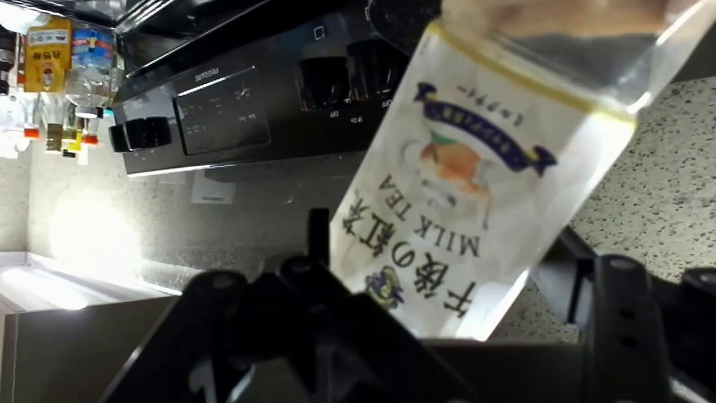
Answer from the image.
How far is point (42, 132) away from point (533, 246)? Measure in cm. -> 115.4 centimetres.
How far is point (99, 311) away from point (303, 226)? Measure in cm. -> 48.3 centimetres.
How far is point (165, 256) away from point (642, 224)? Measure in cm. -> 95.3 centimetres.
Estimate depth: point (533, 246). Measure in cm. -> 13.1 centimetres.
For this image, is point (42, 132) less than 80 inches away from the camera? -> Yes.
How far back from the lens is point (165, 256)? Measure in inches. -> 42.7 inches.
